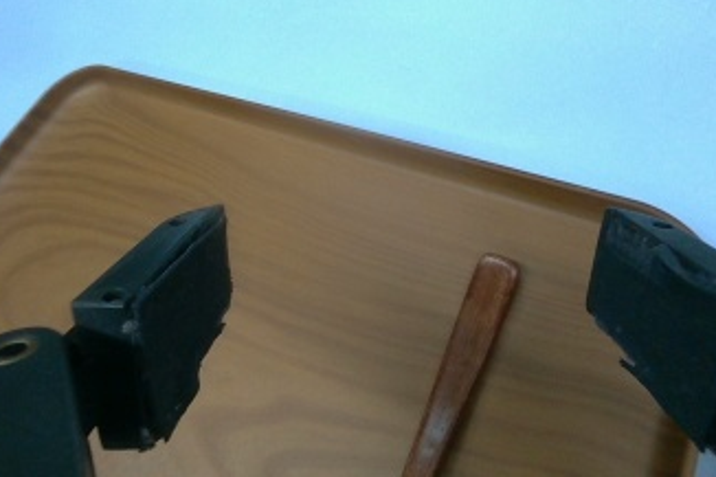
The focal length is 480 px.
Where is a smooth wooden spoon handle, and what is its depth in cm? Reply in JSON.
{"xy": [493, 284], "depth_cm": 18.4}
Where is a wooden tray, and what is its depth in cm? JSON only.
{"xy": [367, 214], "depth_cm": 21.6}
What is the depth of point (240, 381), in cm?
19.5
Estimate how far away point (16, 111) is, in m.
0.340
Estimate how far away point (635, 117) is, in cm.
20.6
